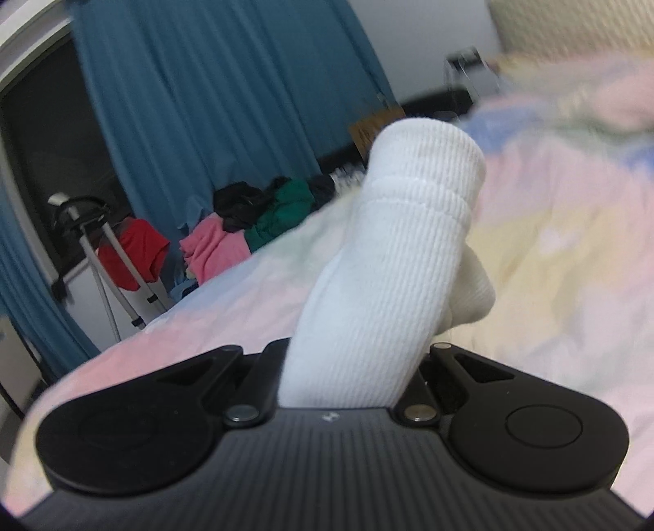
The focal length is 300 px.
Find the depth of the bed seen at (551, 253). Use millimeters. 292 mm
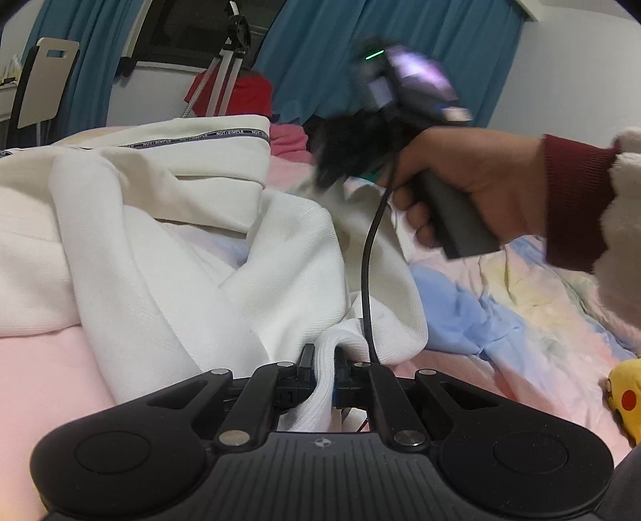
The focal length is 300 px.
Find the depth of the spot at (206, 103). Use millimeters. 1127 mm
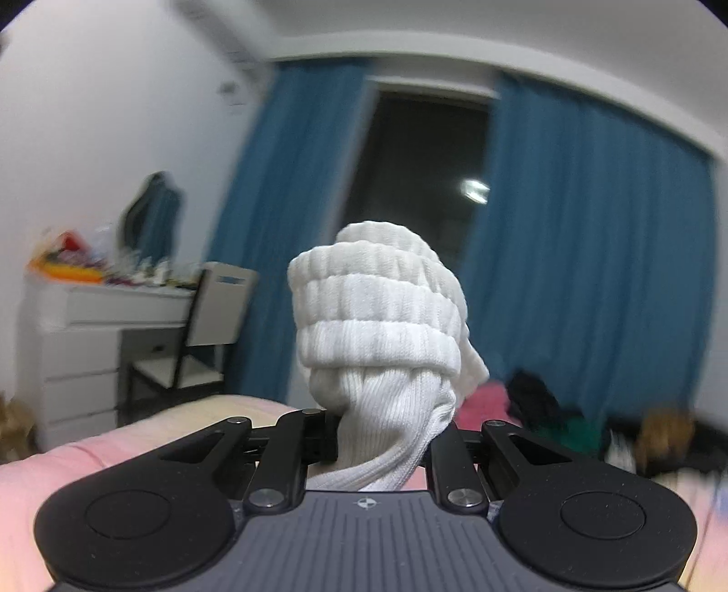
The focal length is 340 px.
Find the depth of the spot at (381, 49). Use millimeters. 1677 mm
